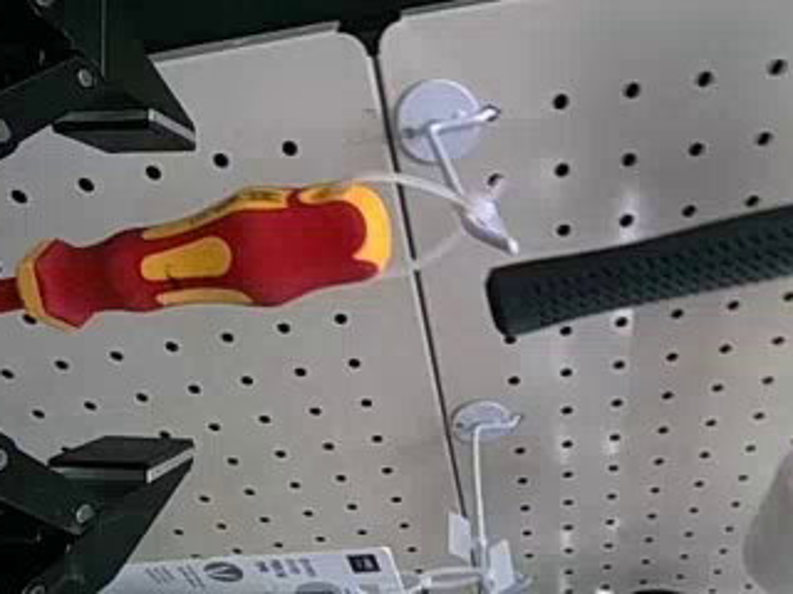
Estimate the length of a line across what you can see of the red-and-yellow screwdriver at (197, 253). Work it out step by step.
Physical size ≈ 9.8 cm
Edges: (19, 271), (389, 234)
Apparent size = sqrt((389 - 19)^2 + (271 - 234)^2) = 372 px
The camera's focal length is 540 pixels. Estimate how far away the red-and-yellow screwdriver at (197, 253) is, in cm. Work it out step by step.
Distance from the camera = focal length * physical size / apparent size = 540 * 9.8 / 372 = 14.2 cm
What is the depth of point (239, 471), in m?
0.324
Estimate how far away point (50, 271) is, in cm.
14.1
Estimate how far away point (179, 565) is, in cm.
23.0
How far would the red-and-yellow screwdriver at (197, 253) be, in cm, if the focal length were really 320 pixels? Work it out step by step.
Distance from the camera = focal length * physical size / apparent size = 320 * 9.8 / 372 = 8.4 cm
